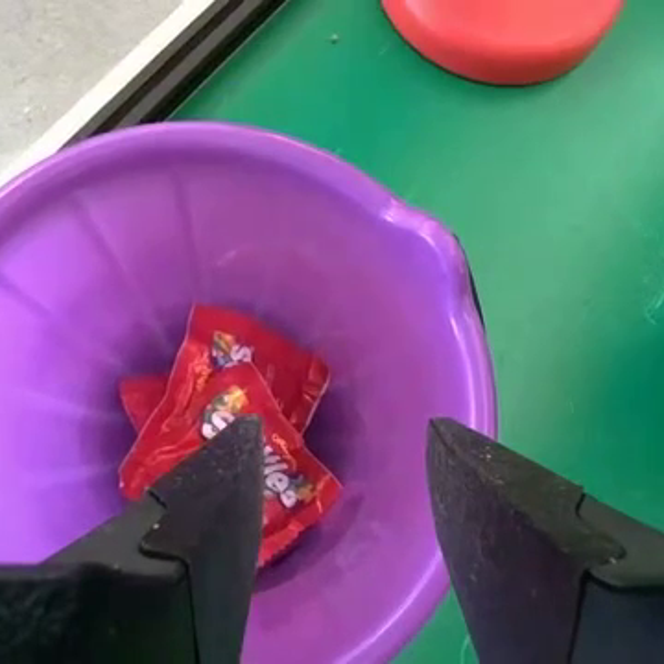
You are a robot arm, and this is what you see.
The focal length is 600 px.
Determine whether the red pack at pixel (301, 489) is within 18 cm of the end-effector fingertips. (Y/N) Y
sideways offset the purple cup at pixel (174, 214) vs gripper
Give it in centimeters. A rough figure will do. left: 5 cm
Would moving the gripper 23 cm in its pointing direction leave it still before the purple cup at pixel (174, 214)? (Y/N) N
